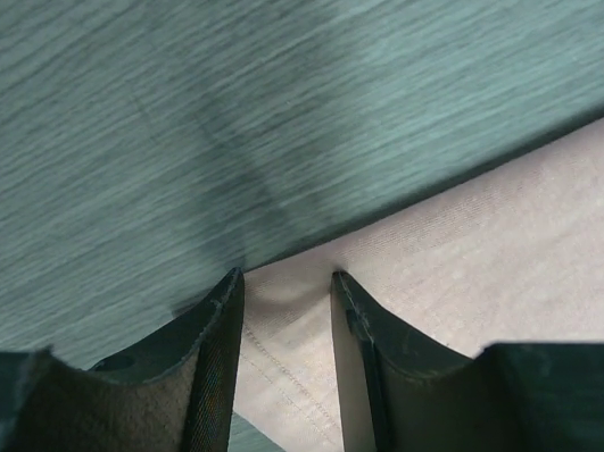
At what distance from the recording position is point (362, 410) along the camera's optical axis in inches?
3.11

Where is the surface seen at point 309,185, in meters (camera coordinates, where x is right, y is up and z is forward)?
(0.002, 0.012, 0.137)

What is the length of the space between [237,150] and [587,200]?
0.356 feet

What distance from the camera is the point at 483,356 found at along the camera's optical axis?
39 millimetres

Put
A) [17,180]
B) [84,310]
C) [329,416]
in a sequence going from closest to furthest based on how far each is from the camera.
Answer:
[17,180]
[84,310]
[329,416]

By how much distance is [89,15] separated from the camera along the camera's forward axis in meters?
0.113

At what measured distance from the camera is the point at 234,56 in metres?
0.118

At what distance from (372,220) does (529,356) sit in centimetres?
10.9

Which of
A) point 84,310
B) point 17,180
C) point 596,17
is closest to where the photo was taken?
point 596,17

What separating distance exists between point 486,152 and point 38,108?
0.130 m

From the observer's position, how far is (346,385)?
0.332ft

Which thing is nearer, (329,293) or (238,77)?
(238,77)

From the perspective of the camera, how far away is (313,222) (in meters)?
0.143

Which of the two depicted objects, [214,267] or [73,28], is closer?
[73,28]

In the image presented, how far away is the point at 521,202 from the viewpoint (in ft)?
0.455

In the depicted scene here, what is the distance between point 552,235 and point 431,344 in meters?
0.084

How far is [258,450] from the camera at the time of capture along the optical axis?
0.199m

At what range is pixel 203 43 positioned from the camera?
117mm

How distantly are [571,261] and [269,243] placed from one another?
0.332ft

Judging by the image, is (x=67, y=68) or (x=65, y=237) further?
(x=65, y=237)

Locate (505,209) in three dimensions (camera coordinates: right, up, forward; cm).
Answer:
(6.4, 0.5, 14.0)

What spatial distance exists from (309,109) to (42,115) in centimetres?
7.6

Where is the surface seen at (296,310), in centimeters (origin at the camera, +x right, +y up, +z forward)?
(-0.2, -3.0, 16.0)
